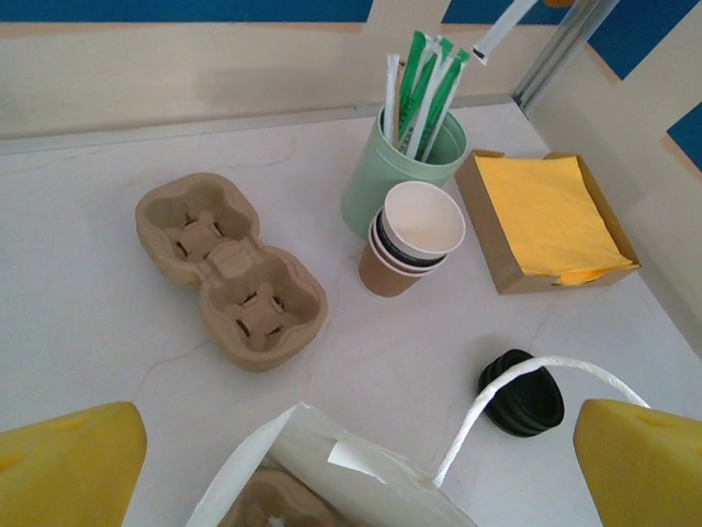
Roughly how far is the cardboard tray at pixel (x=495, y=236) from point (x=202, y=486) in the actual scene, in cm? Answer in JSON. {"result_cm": 44.8}
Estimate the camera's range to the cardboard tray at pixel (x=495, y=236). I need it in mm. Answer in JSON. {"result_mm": 579}
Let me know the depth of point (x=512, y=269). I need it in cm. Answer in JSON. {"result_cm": 54.9}
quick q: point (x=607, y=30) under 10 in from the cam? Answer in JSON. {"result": false}
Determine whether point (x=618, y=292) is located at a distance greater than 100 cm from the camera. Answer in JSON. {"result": false}
